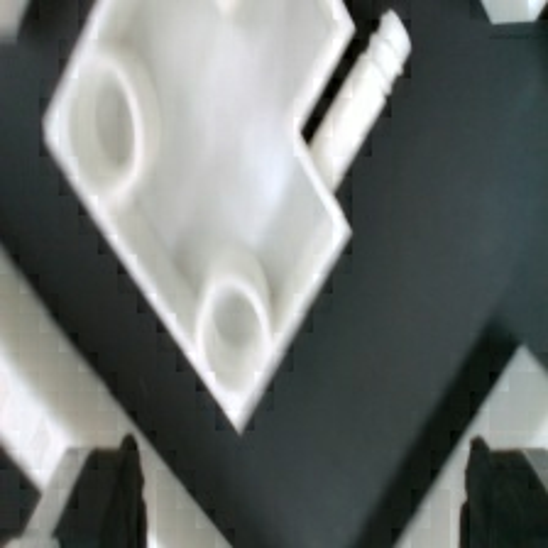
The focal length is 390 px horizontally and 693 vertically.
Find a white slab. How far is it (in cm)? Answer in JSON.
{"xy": [209, 184], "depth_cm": 18.3}
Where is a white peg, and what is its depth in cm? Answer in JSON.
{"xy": [363, 86], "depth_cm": 16.0}
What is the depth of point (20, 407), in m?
0.168
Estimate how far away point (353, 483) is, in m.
0.211
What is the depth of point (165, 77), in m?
0.174
